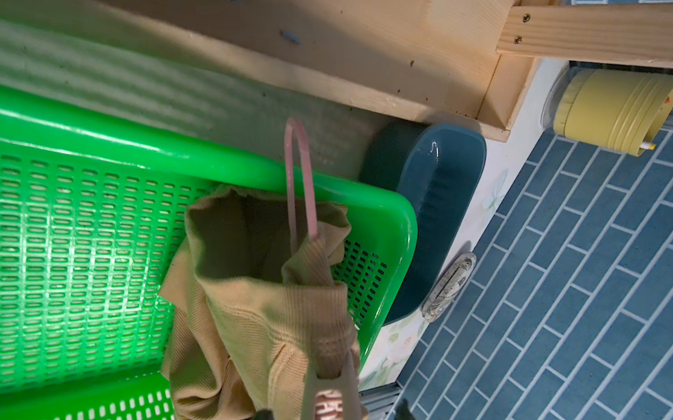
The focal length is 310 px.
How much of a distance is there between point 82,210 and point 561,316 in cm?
77.2

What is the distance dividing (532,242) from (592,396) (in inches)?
11.41

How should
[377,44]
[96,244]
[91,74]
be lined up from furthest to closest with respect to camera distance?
1. [377,44]
2. [96,244]
3. [91,74]

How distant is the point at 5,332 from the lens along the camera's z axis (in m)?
0.196

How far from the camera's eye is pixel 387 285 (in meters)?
0.303

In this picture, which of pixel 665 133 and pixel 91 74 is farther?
pixel 665 133

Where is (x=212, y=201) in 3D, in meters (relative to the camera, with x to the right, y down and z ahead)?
(-0.087, -0.005, 0.214)

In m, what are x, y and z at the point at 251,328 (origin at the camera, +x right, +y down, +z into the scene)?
(-0.051, 0.067, 0.178)

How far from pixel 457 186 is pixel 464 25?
172 millimetres

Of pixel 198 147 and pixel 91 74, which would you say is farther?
pixel 91 74

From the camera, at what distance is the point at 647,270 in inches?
21.80

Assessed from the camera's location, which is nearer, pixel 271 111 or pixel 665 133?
pixel 271 111

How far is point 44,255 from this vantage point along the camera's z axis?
7.64 inches

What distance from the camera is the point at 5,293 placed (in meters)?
0.188

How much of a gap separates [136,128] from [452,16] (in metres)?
0.333

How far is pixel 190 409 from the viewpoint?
230 millimetres

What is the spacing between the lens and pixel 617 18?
0.314m

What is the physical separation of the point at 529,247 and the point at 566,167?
17.5 centimetres

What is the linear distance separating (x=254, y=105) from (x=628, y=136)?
1.959 ft

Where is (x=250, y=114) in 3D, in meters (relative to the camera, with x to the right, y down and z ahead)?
(-0.069, -0.069, 0.249)

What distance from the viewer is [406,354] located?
69.5 cm

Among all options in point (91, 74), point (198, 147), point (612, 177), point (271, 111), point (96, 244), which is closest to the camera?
point (198, 147)

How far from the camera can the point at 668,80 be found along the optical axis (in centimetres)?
49.1
